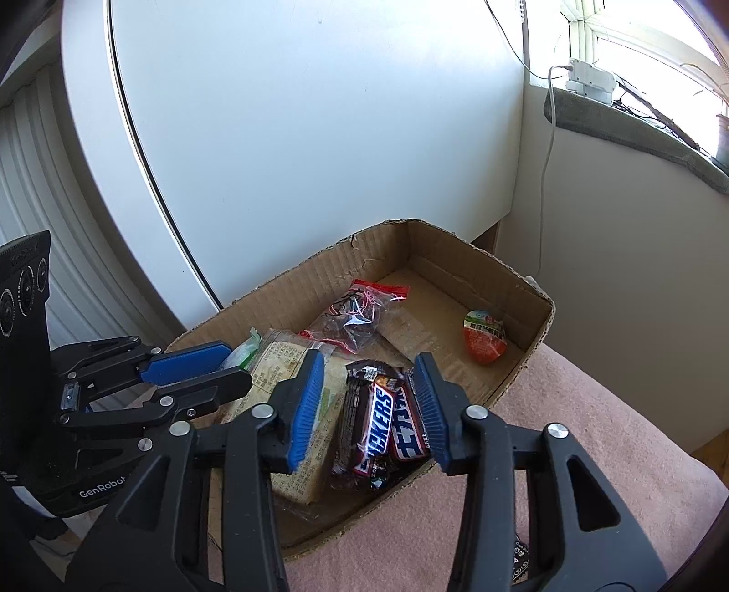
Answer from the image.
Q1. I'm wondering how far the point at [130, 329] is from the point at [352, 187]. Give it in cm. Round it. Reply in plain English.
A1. The direct distance between the point at [352, 187] and the point at [130, 329] works out to 36 centimeters.

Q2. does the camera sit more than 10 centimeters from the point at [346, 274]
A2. yes

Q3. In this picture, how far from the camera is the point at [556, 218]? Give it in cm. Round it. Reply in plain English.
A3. The distance from the camera to the point at [556, 218] is 48 centimeters.

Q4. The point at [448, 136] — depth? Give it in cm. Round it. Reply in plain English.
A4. The point at [448, 136] sits 33 centimeters from the camera.

